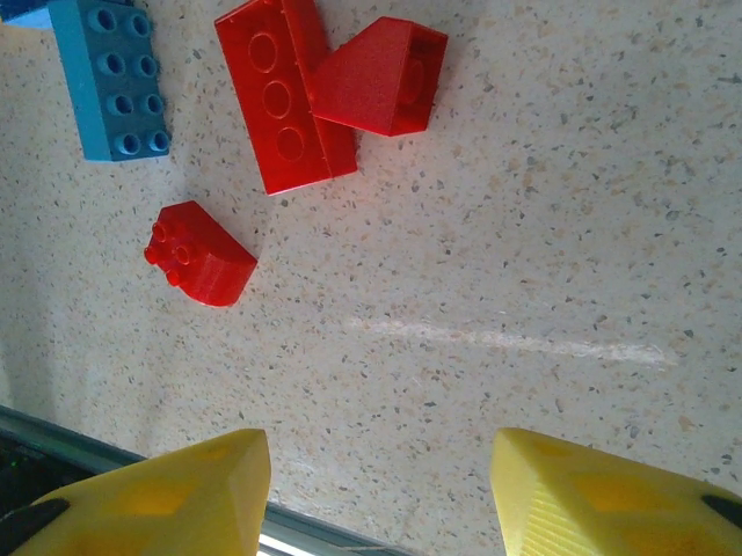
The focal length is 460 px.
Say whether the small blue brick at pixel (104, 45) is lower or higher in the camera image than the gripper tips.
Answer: In the camera image, the small blue brick at pixel (104, 45) appears higher than the gripper tips.
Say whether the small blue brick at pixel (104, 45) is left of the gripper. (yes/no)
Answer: yes
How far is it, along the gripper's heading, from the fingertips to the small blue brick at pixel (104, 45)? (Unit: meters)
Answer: To be level with the small blue brick at pixel (104, 45), the gripper must still advance 0.142 m.
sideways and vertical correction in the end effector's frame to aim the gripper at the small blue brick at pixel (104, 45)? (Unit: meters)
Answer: To line the gripper up with the small blue brick at pixel (104, 45) in its own frame, it should move 0.113 m to the left and 0.078 m up.
